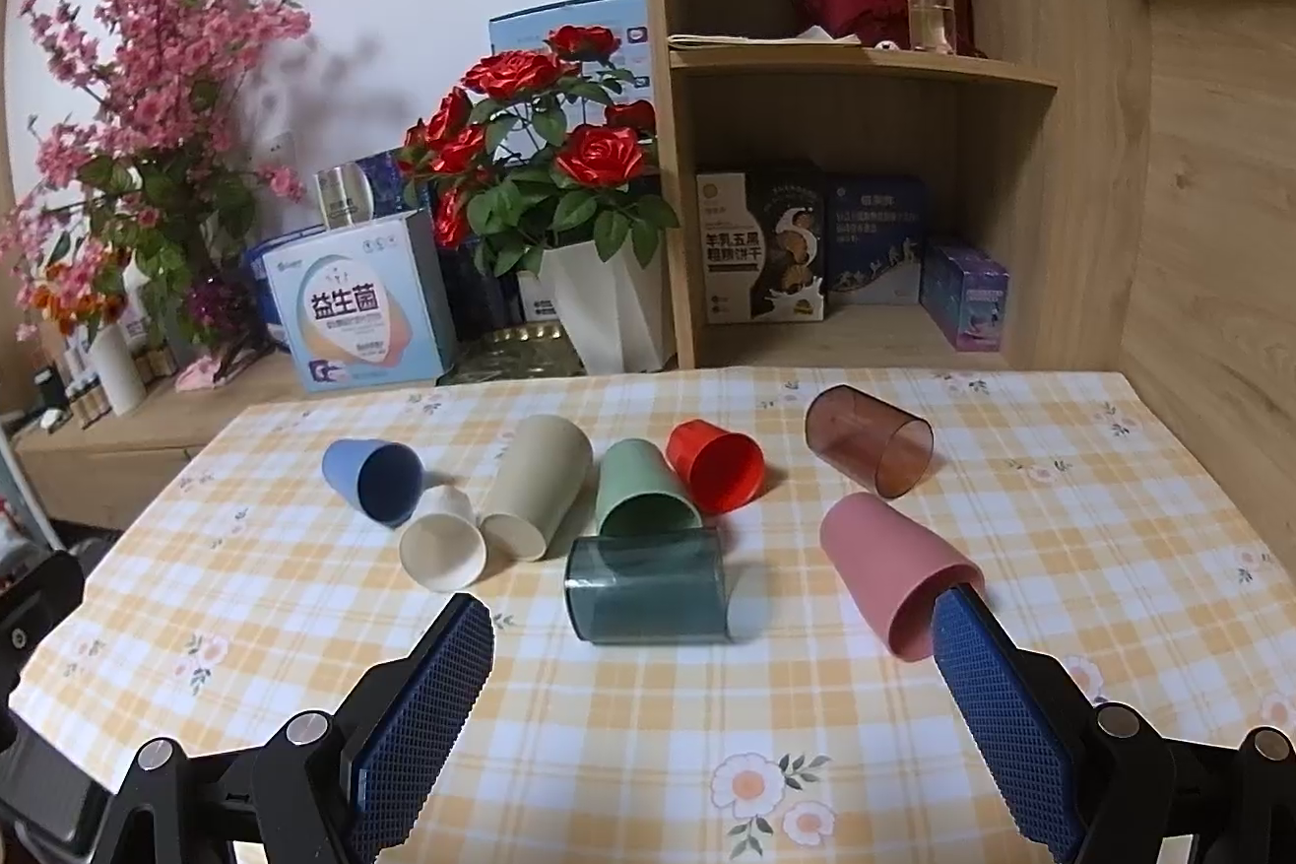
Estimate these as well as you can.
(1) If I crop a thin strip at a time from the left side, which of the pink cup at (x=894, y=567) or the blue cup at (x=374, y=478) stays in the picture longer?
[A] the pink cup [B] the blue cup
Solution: A
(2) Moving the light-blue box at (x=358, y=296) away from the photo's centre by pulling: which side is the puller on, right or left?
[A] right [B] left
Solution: B
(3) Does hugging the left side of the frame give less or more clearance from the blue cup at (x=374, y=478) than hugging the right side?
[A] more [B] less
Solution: B
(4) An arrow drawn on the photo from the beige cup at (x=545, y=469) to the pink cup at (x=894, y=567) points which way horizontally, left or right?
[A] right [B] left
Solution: A
